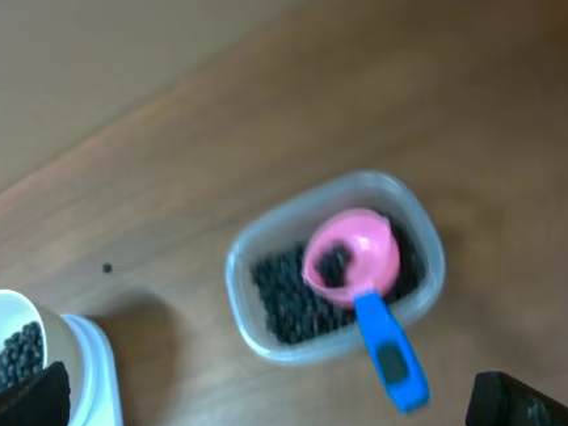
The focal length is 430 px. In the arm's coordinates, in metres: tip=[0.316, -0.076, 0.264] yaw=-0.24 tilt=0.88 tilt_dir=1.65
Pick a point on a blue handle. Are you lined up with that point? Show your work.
Blue handle: at (402, 375)
Spot straight below the gripper: (399, 406)
Error right in the picture ≈ 0.013 m
Error up in the picture ≈ 0.015 m
Picture right, in the arm's axes = (cos(yaw), sin(yaw)) = (cos(-0.24), sin(-0.24)) = (0.971, -0.238)
Picture up, in the arm's axes = (-sin(yaw), cos(yaw)) = (0.238, 0.971)
Move = error right * picture right + error up * picture up = 0.013 * (0.971, -0.238) + 0.015 * (0.238, 0.971) = (0.016, 0.011) m
Goal = tip + move = (0.316, -0.076) + (0.016, 0.011) = (0.332, -0.065) m
Distance to move = sqrt(0.016^2 + 0.011^2) = 0.019 m
Lined up (within 0.02 m)? 0.019 < 0.02, so yes
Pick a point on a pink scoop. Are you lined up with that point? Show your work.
Pink scoop: at (357, 228)
Spot straight below the gripper: (399, 406)
Error right in the picture ≈ -0.017 m
Error up in the picture ≈ 0.136 m
Picture right, in the arm's axes = (cos(yaw), sin(yaw)) = (cos(-0.24), sin(-0.24)) = (0.971, -0.238)
Picture up, in the arm's axes = (-sin(yaw), cos(yaw)) = (0.238, 0.971)
Move = error right * picture right + error up * picture up = -0.017 * (0.971, -0.238) + 0.136 * (0.238, 0.971) = (0.016, 0.136) m
Goal = tip + move = (0.316, -0.076) + (0.016, 0.136) = (0.332, 0.060) m
Distance to move = sqrt(0.016^2 + 0.136^2) = 0.137 m
Lined up (within 0.02 m)? 0.137 >= 0.02, so no
